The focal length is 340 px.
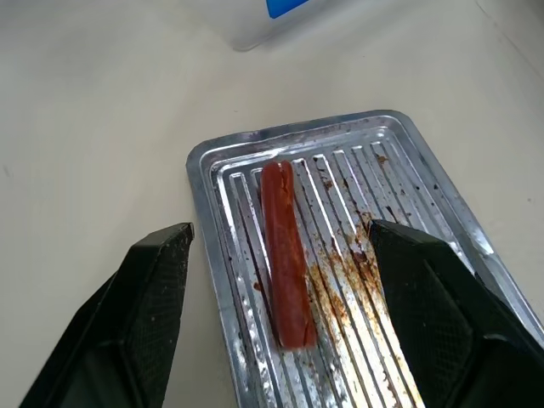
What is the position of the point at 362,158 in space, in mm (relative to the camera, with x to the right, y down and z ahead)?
(55, -27, 194)

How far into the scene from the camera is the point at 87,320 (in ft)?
0.201

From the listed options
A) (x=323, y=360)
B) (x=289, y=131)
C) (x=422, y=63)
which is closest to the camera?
(x=323, y=360)

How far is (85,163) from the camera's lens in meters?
0.195

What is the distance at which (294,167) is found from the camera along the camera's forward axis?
0.627 ft

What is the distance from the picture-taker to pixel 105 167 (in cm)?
19.4

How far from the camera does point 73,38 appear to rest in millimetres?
240

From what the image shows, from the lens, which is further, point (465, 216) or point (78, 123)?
point (78, 123)

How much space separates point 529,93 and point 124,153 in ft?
0.844

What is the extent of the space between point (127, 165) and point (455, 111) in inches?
7.99

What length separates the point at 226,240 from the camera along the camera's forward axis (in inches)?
6.70

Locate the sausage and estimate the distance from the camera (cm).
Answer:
(284, 256), 15.6 cm

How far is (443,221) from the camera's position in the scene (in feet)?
0.577

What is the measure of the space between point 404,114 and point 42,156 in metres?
0.221

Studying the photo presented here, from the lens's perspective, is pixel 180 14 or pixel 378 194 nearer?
pixel 378 194

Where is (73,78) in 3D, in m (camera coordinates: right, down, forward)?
(-0.130, -0.085, 0.223)

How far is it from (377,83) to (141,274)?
204 mm

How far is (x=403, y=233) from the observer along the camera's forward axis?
0.085 metres
